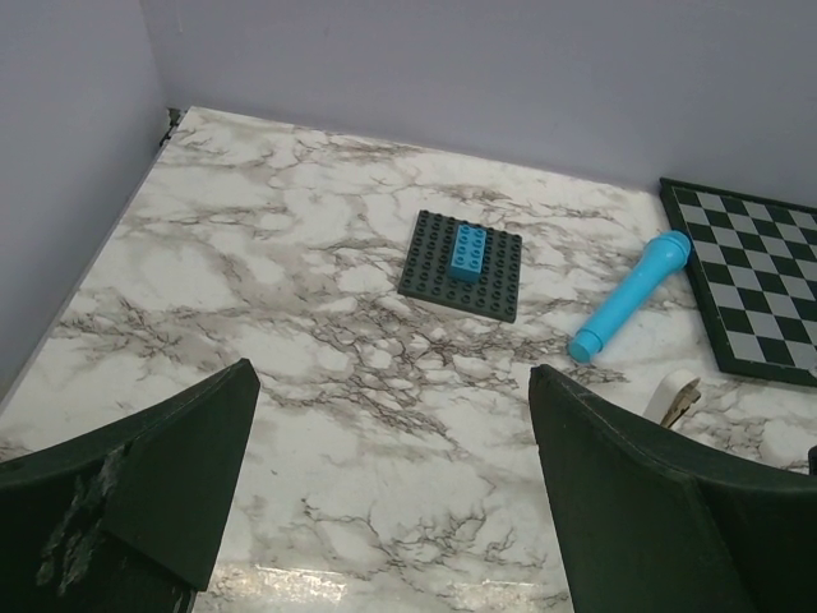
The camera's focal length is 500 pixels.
How far across, left or right, is the blue brick from the jaws?
[1] 0.069 m to the left [2] 0.069 m to the right
2
my fingertips and the dark studded plate @ x=492, y=296: how far apart?
[1] 0.173 m [2] 0.400 m [3] 0.263 m
2
What distance separates the blue brick from the camera?
[1] 0.256 m [2] 0.374 m [3] 0.546 m
3
